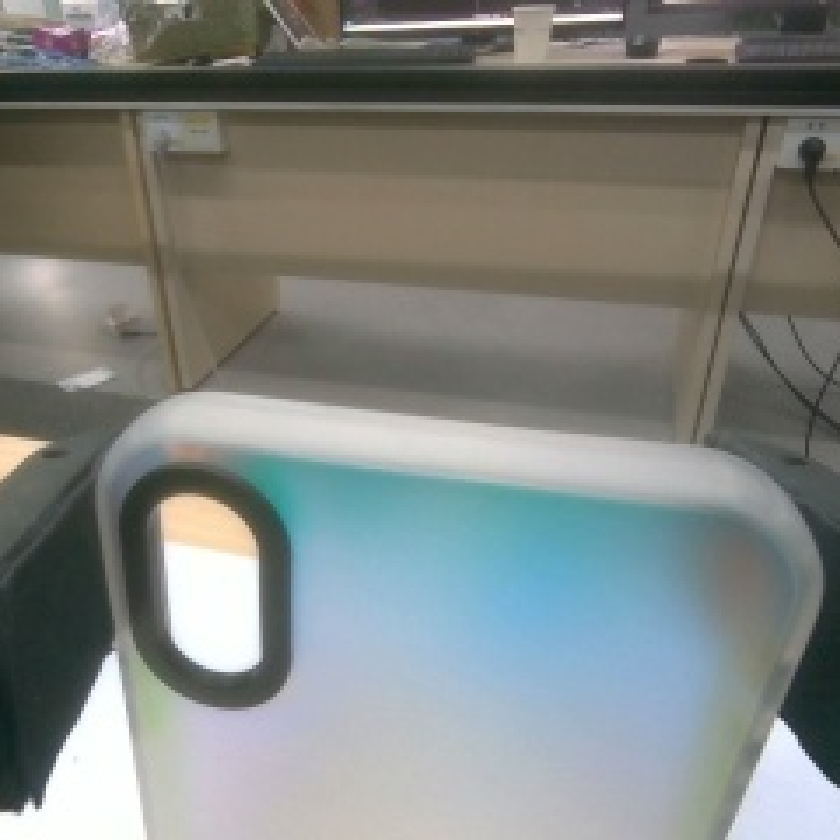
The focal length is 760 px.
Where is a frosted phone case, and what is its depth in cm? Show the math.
Location: (544, 589)
Edges: (117, 617), (813, 617)
Span in pixels = 813 - 117 = 696 px
Physical span: about 7.1 cm
Distance = focal length * physical span / span in pixels = 760 * 7.1 / 696 = 7.8 cm
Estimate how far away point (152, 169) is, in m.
1.60
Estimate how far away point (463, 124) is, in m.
1.39
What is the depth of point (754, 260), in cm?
133.8
